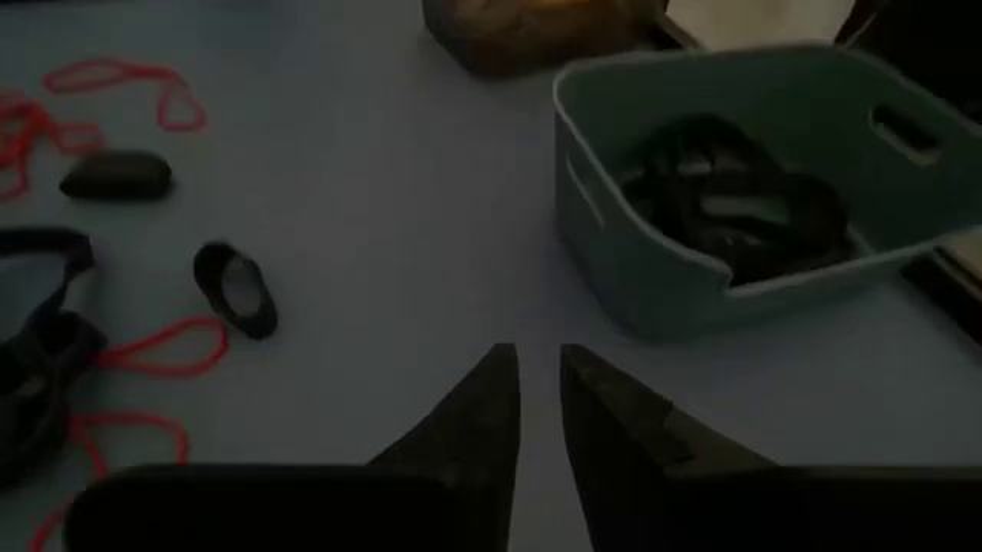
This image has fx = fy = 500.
Which gripper-frame move puts the fingers right at the teal basket located at (x=850, y=124)? Reply in plain English.
20.6 cm right, 3.8 cm up and 21.9 cm forward in the hand's frame.
